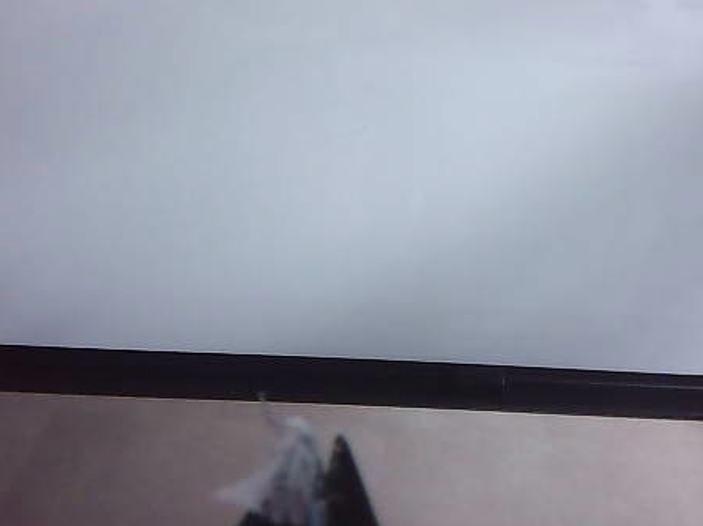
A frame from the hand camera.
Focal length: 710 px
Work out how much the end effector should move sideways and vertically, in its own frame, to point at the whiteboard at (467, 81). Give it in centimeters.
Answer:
right by 4.9 and down by 6.1
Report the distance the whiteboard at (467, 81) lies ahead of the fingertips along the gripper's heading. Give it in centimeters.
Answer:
29.6
